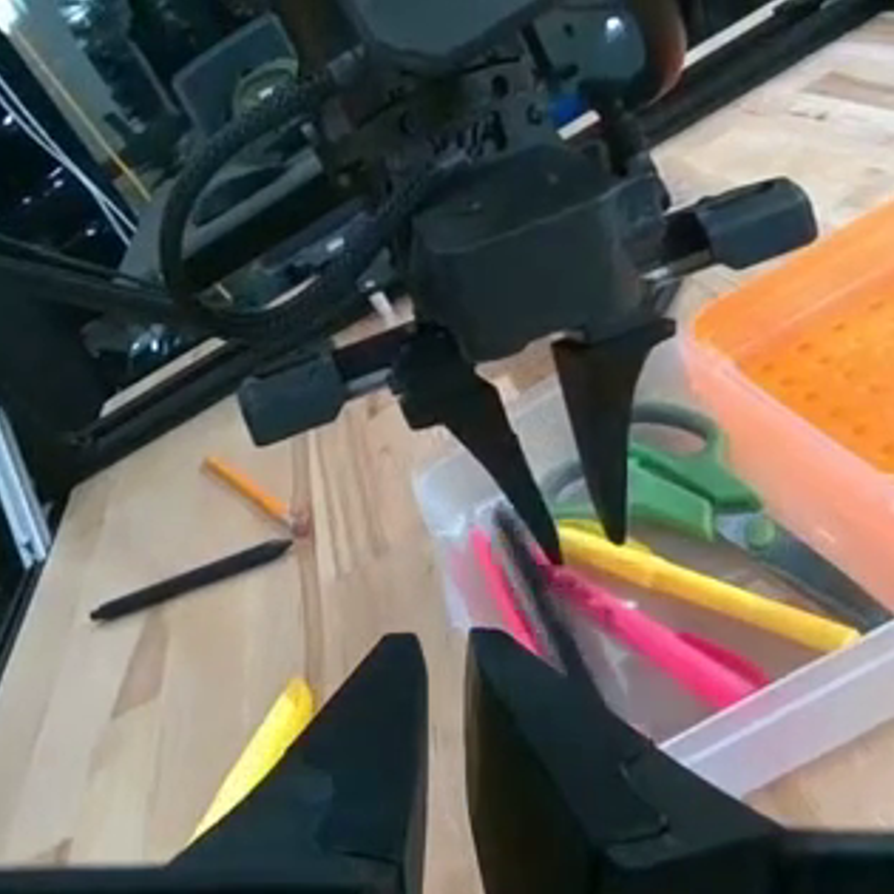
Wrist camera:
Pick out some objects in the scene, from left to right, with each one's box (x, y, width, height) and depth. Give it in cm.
1. green scissors: [548, 403, 343, 227]; 34.3 cm
2. pink marker: [548, 568, 215, 142]; 27.4 cm

